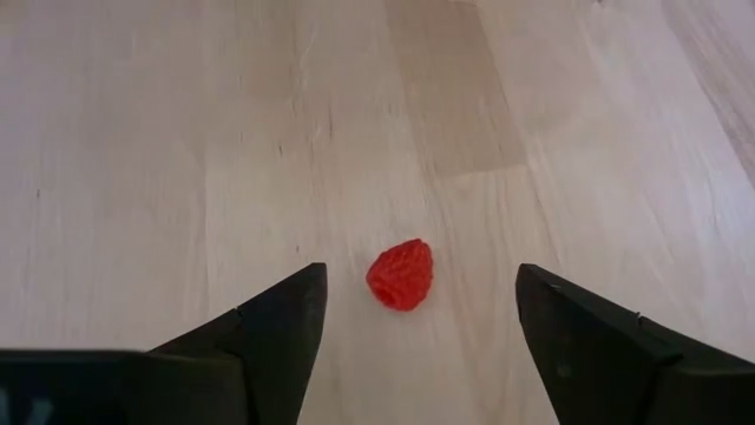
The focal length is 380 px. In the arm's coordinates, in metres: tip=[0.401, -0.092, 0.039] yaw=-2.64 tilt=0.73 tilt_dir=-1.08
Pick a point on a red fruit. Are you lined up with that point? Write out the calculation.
Red fruit: at (399, 275)
Going straight down, the gripper lands at: (410, 297)
Gap right in the picture ≈ -0.004 m
Gap up in the picture ≈ 0.007 m
Picture right, in the arm's axes = (cos(yaw), sin(yaw)) = (cos(-2.64), sin(-2.64)) = (-0.877, -0.481)
Picture up, in the arm's axes = (-sin(yaw), cos(yaw)) = (0.481, -0.877)
Move = gap right × picture right + gap up × picture up = -0.004 × (-0.877, -0.481) + 0.007 × (0.481, -0.877) = (0.007, -0.004) m
New position = tip + move = (0.401, -0.092) + (0.007, -0.004) = (0.408, -0.096) m
Distance to move = √(0.007² + (-0.004)²) = 0.008 m
Lined up (within 0.02 m)? 0.008 < 0.02, so yes
